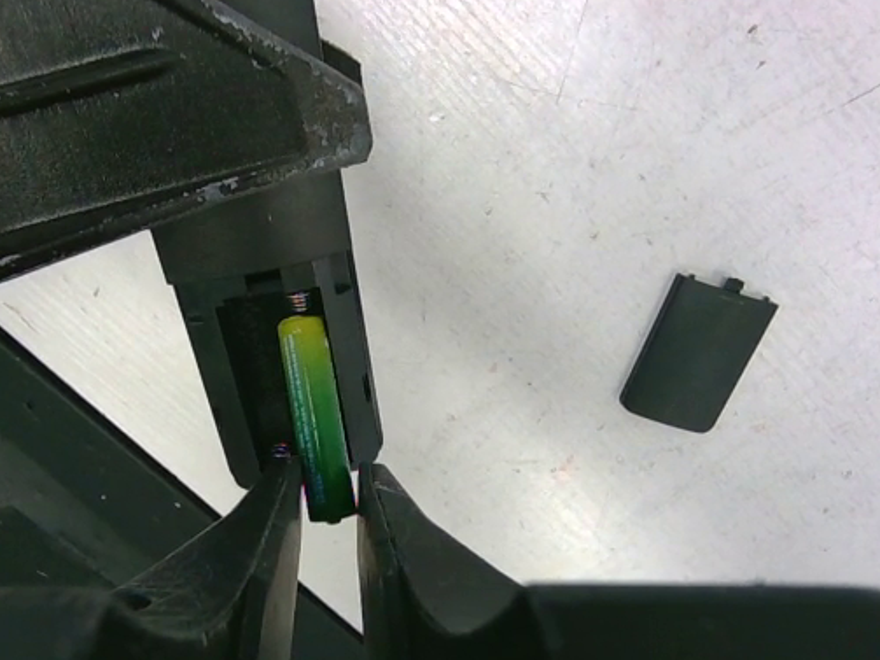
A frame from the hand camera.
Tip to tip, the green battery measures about 4.3 centimetres.
